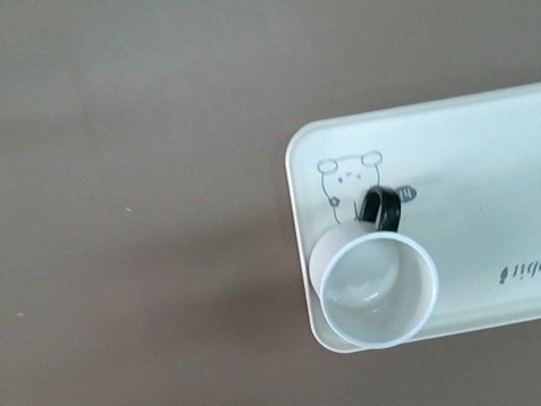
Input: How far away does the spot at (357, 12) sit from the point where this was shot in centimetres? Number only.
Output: 46.6
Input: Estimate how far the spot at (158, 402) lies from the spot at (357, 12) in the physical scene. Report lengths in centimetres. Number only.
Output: 41.1
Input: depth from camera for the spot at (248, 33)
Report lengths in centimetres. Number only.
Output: 45.8
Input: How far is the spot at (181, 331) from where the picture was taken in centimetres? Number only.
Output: 48.5
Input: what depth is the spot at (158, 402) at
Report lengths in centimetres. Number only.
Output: 49.1
